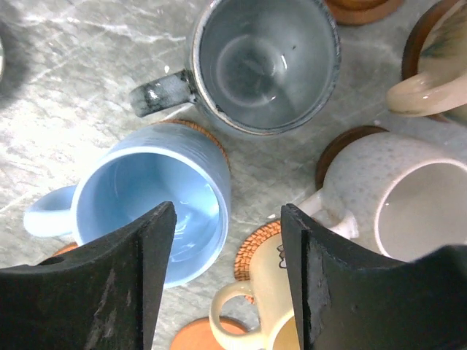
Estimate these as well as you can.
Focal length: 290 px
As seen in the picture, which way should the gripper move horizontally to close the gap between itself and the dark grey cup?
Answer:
right
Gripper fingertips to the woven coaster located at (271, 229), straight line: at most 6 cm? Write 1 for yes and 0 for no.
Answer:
0
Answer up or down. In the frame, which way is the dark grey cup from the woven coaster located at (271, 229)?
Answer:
up
